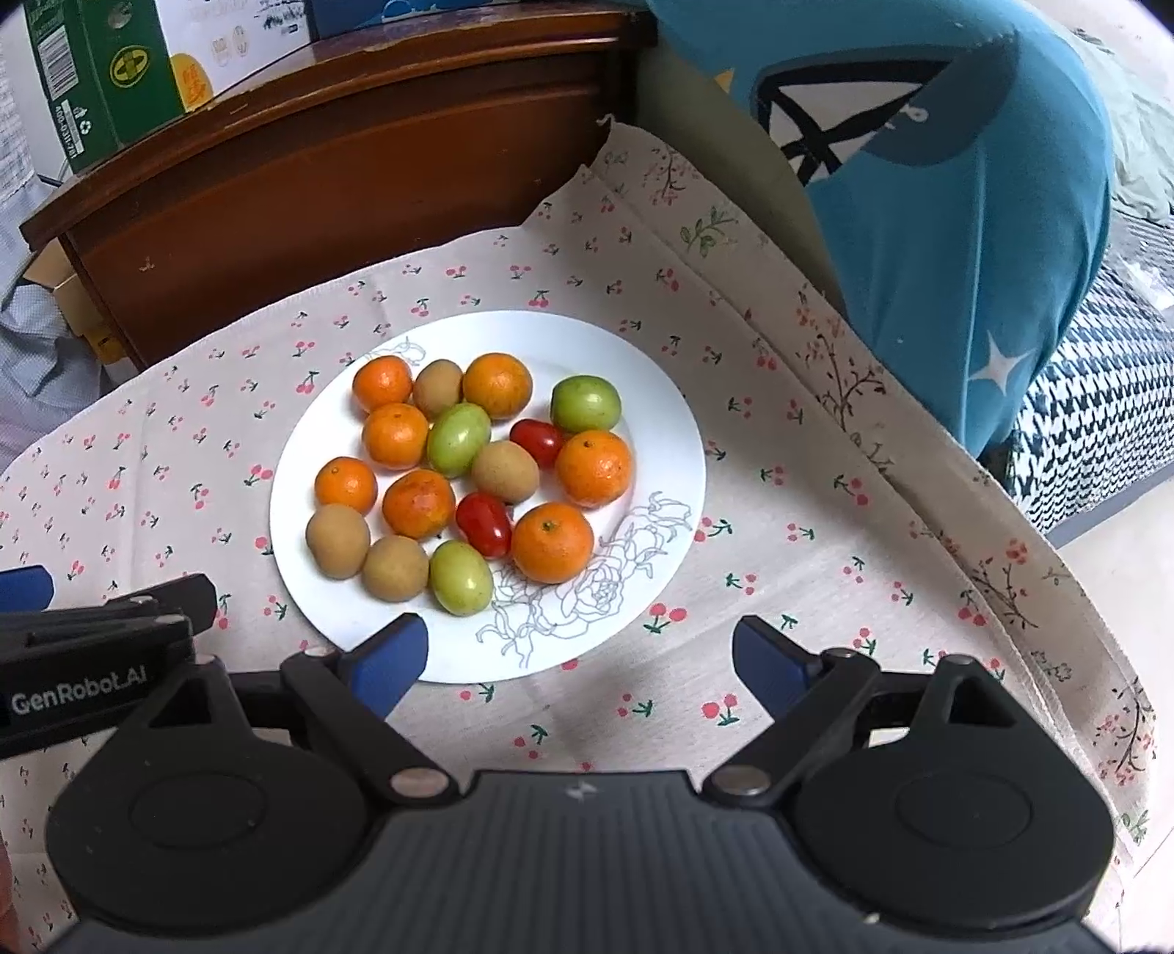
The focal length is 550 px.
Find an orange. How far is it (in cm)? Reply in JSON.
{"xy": [593, 465], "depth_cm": 22.2}
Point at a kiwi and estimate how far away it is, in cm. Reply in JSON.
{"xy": [336, 531], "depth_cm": 20.4}
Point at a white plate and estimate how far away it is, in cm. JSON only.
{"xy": [532, 627], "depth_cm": 20.3}
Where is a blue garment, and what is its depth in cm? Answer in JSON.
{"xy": [960, 194], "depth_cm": 12.0}
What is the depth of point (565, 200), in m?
0.353
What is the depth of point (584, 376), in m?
0.247
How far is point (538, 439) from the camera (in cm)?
24.1
